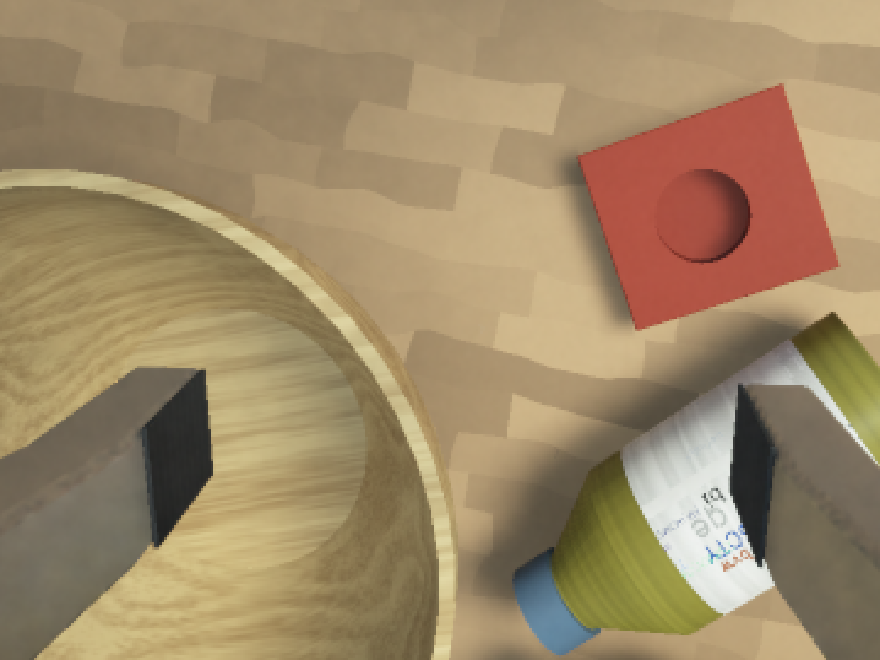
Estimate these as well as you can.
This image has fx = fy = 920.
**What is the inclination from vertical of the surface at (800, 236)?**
90 degrees

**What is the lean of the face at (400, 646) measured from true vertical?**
24 degrees

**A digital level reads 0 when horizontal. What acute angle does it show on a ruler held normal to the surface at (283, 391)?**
90 degrees

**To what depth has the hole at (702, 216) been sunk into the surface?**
0.9cm

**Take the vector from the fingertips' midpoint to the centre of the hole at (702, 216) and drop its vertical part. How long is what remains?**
4.5cm

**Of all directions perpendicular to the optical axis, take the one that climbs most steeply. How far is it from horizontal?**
18 degrees

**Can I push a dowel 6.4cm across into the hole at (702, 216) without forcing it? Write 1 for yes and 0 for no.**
0

